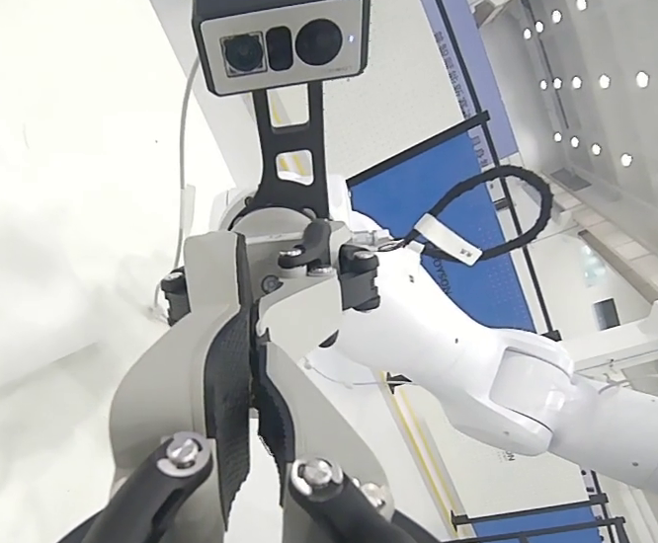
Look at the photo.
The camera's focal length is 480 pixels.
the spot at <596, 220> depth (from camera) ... 7.62 m
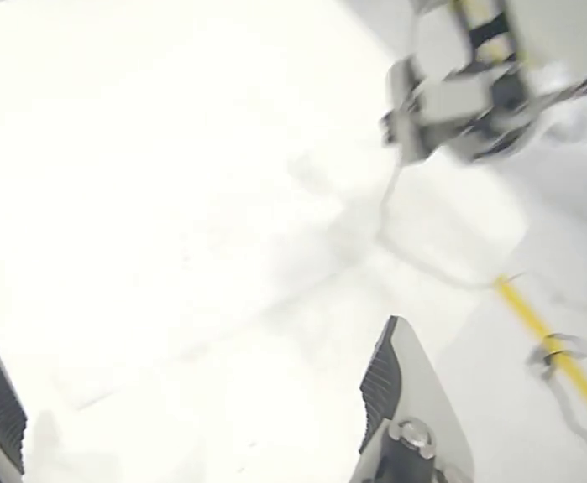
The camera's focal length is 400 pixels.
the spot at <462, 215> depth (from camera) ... 0.63 m
